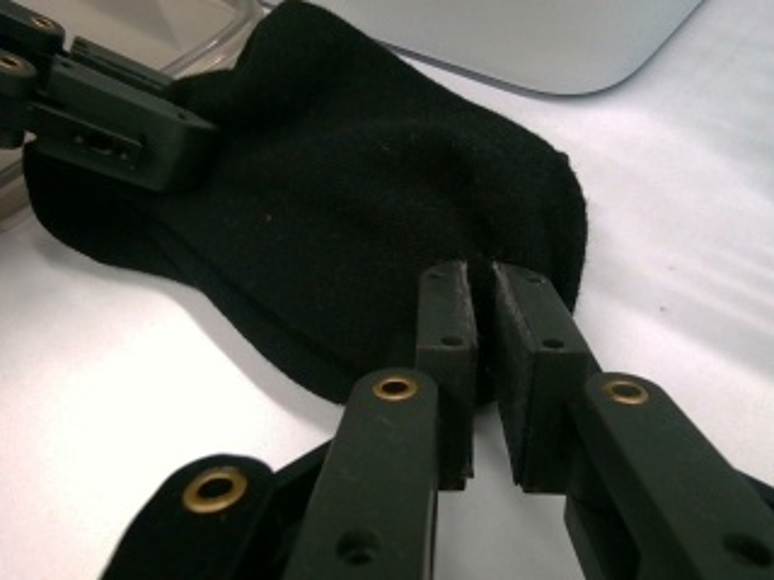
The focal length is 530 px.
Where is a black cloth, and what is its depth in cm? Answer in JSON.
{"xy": [376, 180], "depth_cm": 12.1}
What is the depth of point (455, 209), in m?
0.111
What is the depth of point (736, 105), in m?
0.166
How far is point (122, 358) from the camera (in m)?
0.137
